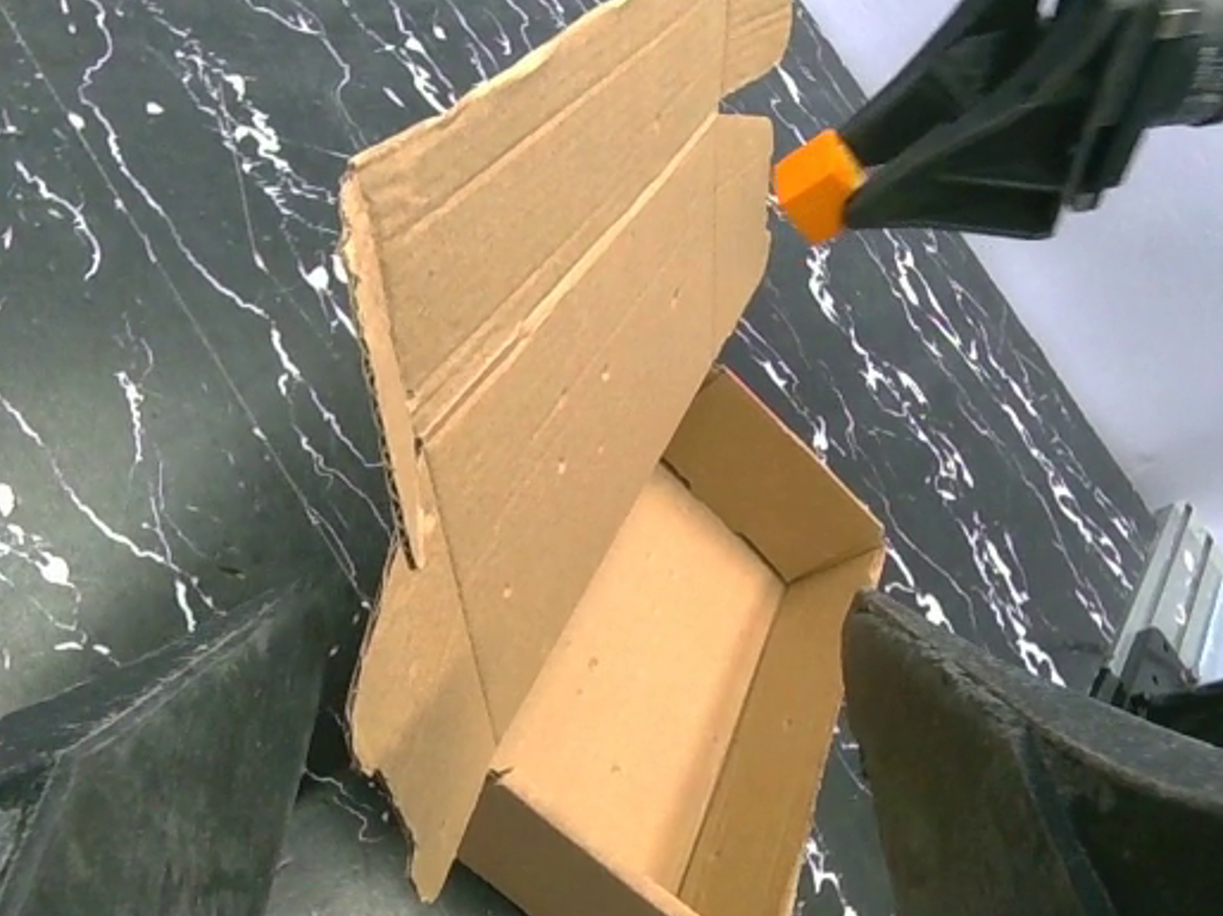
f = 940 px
**Question:** Moving the orange block at column 822, row 172 toward the box at column 555, row 243: is that a move to the left or to the right in this view?
**Answer:** left

**Question:** If the fingers spread to 1 cm, is the orange block at column 822, row 172 narrow enough for them? Yes or no?
**Answer:** no

**Question:** Does the orange block at column 822, row 172 have to move farther from or closer to the camera to get to the box at column 555, row 243?
**Answer:** closer

